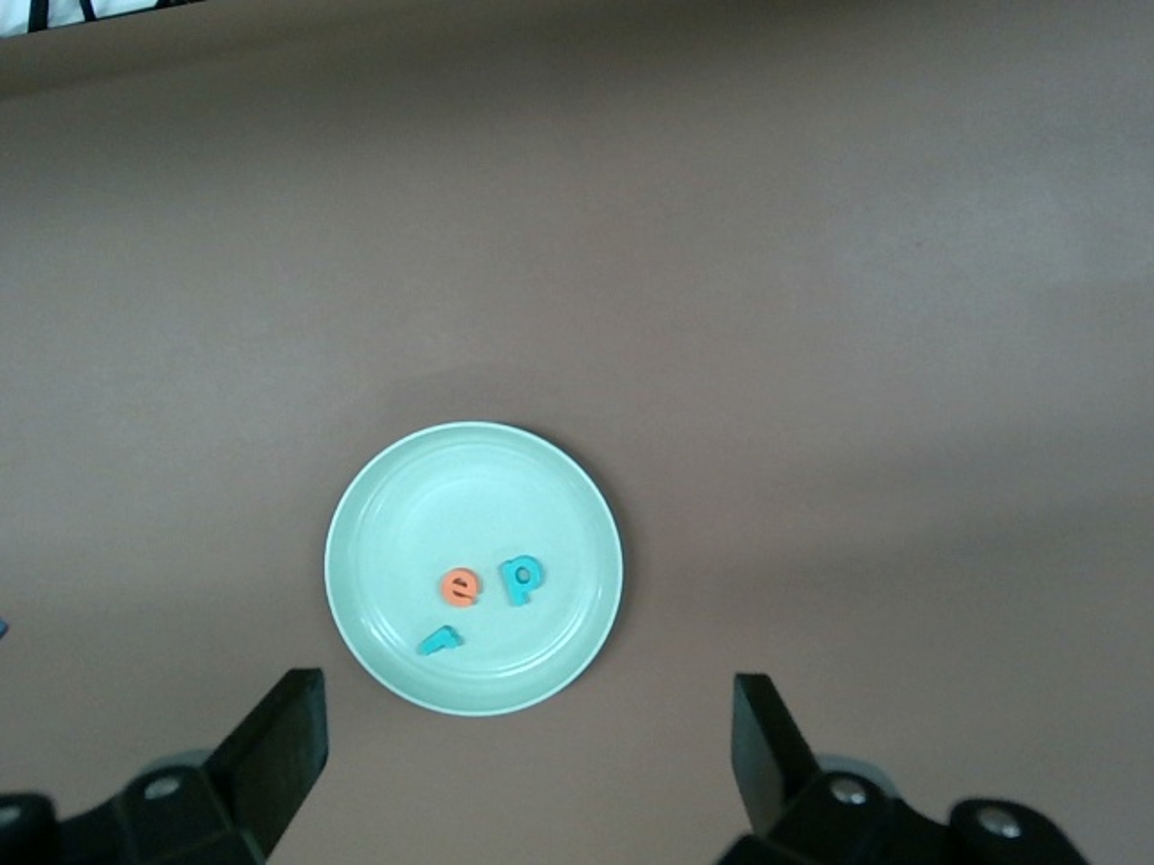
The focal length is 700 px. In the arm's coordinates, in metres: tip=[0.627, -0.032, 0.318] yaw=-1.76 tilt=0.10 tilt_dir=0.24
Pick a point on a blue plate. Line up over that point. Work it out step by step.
Blue plate: at (478, 496)
Where the gripper would land: (580, 511)
Offset right in the image: about -0.070 m
Offset up in the image: about 0.011 m
Image right, in the arm's axes = (cos(yaw), sin(yaw)) = (cos(-1.76), sin(-1.76)) = (-0.188, -0.982)
Image up, in the arm's axes = (-sin(yaw), cos(yaw)) = (0.982, -0.188)
Move = offset right * image right + offset up * image up = -0.070 * (-0.188, -0.982) + 0.011 * (0.982, -0.188) = (0.024, 0.067) m
Target = tip + move = (0.627, -0.032) + (0.024, 0.067) = (0.651, 0.035) m
Length of the move = sqrt(0.024^2 + 0.067^2) = 0.071 m
Lined up before the move (within 0.02 m)? 0.071 >= 0.02, so no
